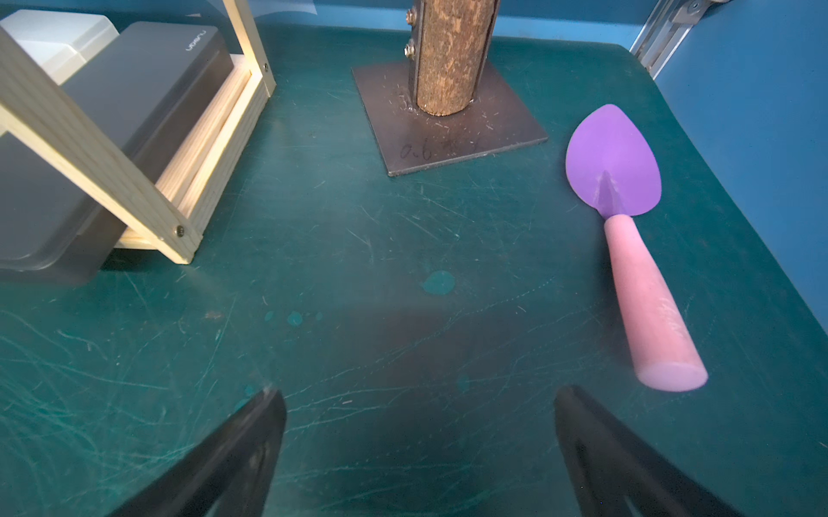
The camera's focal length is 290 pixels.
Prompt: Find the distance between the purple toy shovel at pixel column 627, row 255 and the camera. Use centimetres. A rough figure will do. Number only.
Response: 18

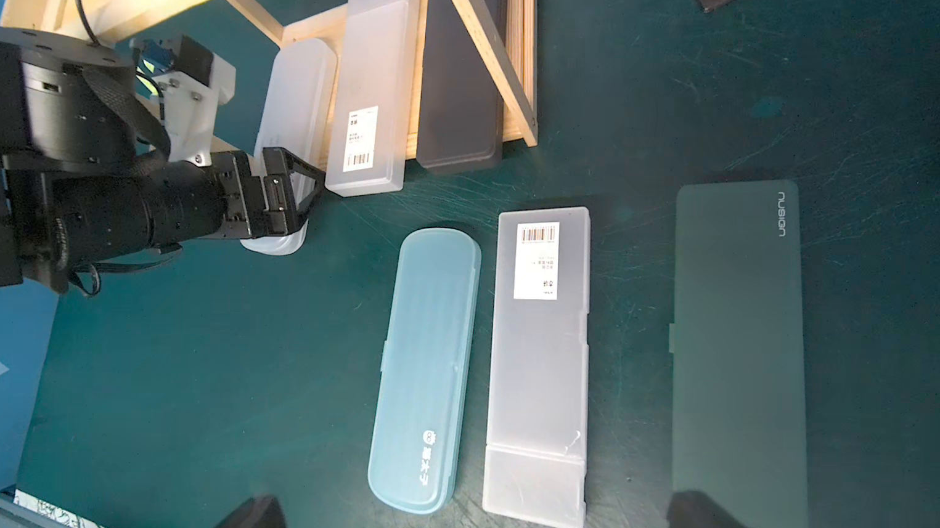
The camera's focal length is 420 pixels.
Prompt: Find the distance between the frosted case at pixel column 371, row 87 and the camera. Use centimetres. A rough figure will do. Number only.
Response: 39

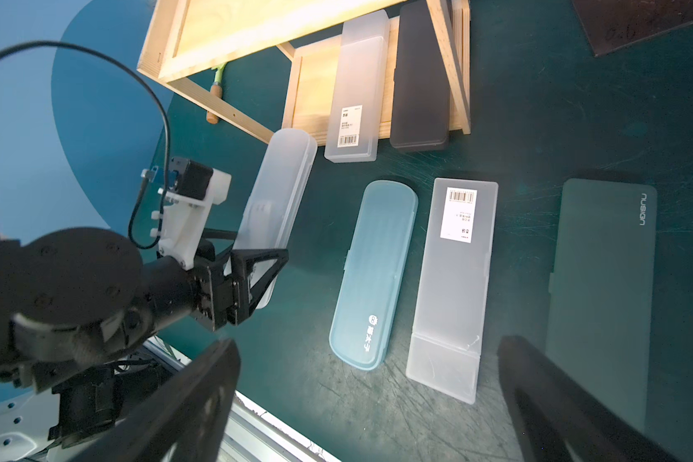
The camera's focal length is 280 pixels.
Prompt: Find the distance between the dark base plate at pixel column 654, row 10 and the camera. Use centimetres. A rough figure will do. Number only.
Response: 30

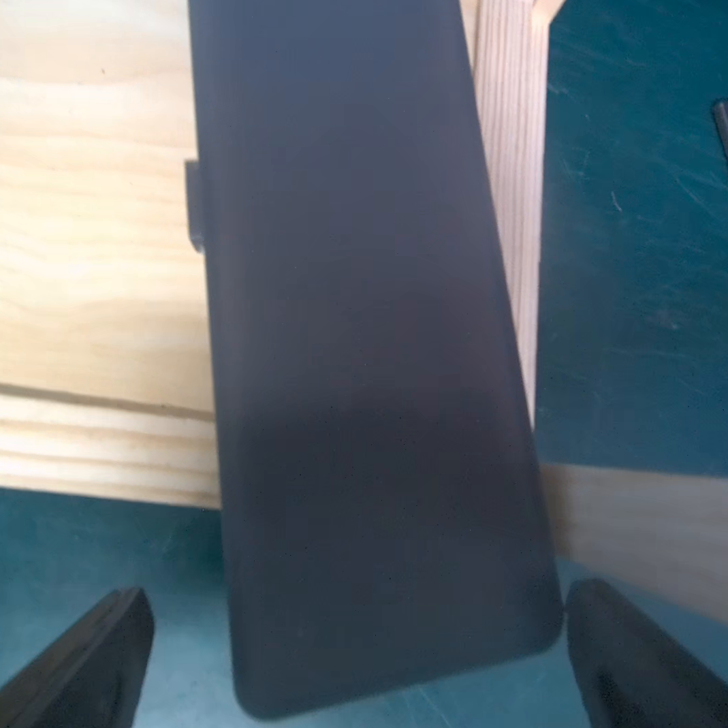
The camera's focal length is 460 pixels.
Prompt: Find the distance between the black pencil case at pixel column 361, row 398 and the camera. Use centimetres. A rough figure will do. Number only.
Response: 11

